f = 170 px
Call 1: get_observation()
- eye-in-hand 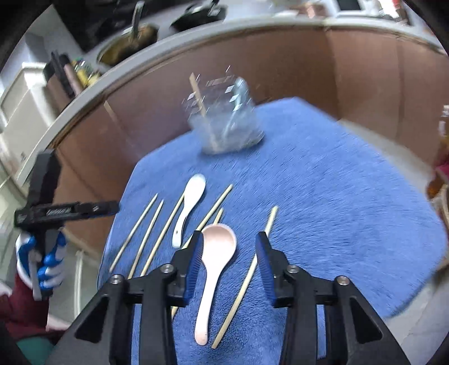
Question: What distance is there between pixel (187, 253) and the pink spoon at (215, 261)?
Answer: approx. 0.113 metres

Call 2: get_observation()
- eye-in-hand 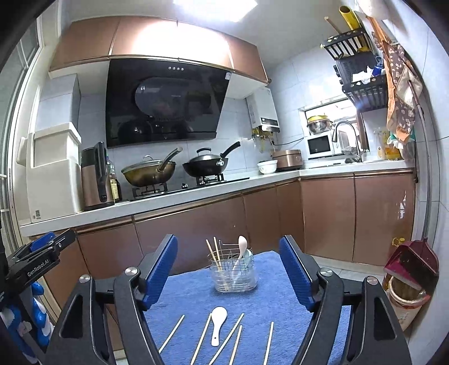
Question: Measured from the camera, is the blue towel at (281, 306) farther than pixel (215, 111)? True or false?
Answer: false

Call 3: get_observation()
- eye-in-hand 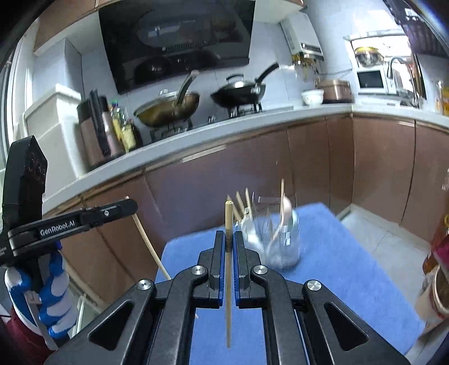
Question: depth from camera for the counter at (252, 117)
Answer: approx. 0.573 metres

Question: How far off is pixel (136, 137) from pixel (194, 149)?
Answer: approx. 0.524 metres

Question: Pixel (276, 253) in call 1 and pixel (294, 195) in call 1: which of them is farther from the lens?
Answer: pixel (294, 195) in call 1

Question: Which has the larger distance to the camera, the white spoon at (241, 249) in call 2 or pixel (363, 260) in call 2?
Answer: pixel (363, 260) in call 2

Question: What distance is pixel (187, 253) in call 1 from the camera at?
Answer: approx. 0.093 metres

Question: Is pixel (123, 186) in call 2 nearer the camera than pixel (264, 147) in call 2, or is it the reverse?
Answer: pixel (123, 186) in call 2

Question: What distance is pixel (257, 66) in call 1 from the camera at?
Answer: approx. 0.556 metres

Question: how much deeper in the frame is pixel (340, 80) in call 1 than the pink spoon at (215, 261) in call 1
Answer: approx. 0.542 metres

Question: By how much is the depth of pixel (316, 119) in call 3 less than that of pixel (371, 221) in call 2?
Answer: 0.132 metres

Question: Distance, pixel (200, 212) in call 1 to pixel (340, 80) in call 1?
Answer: approx. 1.130 metres

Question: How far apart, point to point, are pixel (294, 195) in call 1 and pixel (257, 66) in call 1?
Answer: approx. 0.600 metres

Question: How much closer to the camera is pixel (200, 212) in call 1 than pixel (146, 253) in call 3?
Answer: 0.310 metres

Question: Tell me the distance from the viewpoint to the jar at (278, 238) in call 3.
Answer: approx. 0.361 metres

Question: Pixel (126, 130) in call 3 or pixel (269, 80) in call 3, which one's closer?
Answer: pixel (126, 130) in call 3

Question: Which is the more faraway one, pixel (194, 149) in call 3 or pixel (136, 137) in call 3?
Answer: pixel (136, 137) in call 3

